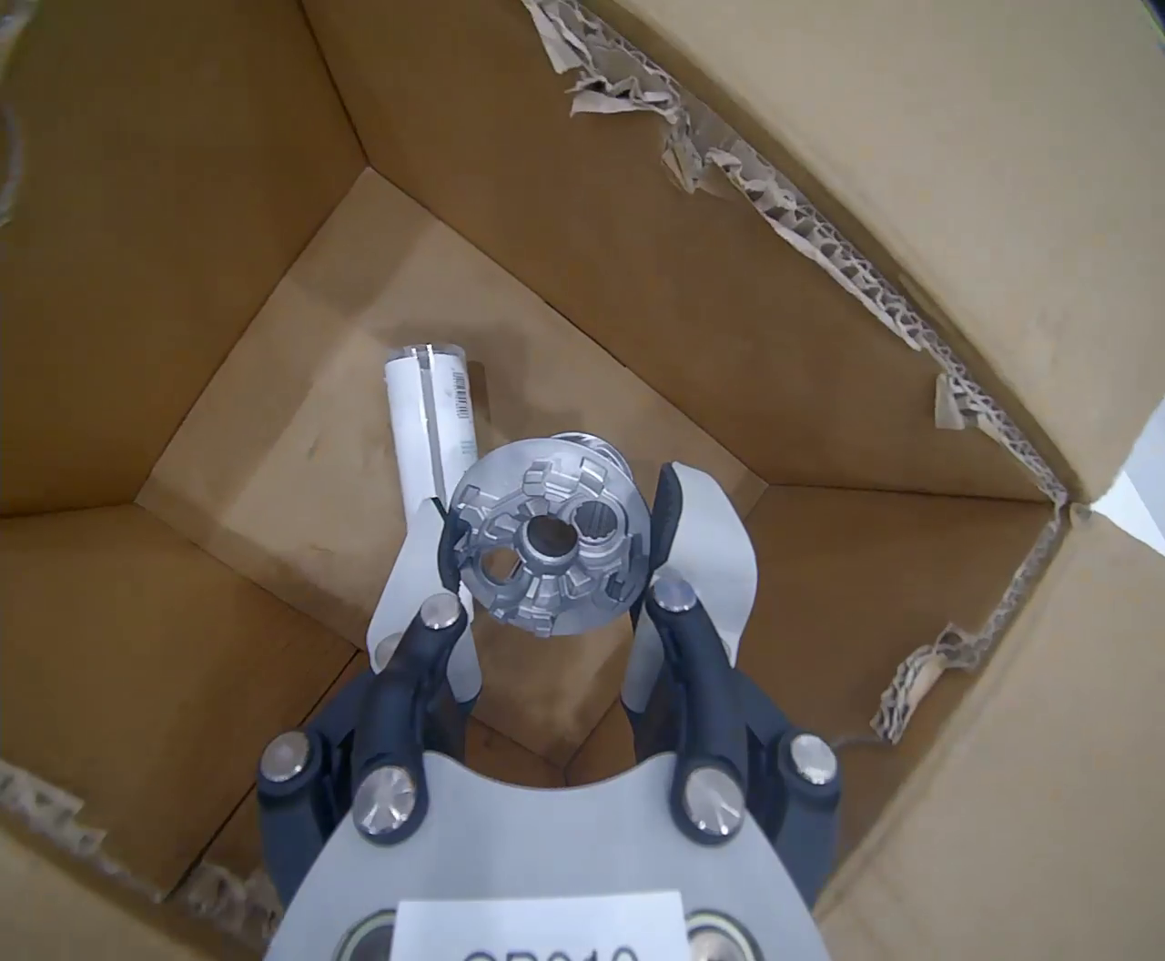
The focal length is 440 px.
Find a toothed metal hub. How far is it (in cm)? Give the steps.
Position in the image: (547, 546)
Edge pixels: (541, 439), (564, 633)
Apparent span = sqrt((564 - 541)^2 + (633 - 439)^2) = 195 px
Real span ≈ 5.1 cm
Distance = focal length * real span / apparent span = 440 * 5.1 / 195 = 11.5 cm
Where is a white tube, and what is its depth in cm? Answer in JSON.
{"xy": [432, 409], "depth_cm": 20.0}
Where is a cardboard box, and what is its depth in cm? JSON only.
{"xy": [729, 228], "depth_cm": 11.6}
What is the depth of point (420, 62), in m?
0.129
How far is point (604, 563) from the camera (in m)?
0.111
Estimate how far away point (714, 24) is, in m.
0.095
